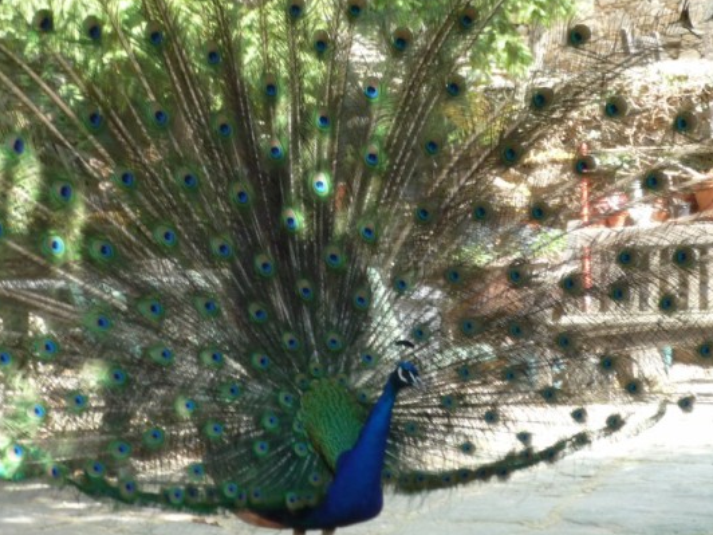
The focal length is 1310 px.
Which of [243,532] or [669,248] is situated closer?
[669,248]

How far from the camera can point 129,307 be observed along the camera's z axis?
157 inches

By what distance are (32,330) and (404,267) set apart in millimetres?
1152

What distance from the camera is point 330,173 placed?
162 inches

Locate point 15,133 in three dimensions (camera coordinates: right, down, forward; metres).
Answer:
(-1.06, -0.42, 4.02)

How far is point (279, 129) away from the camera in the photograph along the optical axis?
411cm

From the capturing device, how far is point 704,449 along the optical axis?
24.4 feet

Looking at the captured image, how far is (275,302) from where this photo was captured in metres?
4.06

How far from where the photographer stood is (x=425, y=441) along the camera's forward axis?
162 inches

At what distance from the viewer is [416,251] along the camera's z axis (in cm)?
409

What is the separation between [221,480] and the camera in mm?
3821

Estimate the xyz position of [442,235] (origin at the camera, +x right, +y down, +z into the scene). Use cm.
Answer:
(27, -10, 408)

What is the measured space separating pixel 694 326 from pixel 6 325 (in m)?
2.08

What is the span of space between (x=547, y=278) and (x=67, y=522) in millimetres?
2836

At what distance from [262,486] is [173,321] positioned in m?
0.57

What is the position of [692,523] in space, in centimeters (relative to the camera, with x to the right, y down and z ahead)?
(137, 105, 543)

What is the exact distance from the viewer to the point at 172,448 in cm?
388

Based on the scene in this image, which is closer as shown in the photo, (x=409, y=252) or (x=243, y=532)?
(x=409, y=252)

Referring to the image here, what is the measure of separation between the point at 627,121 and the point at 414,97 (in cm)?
66

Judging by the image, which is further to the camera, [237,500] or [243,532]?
[243,532]

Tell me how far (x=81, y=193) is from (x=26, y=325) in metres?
0.44
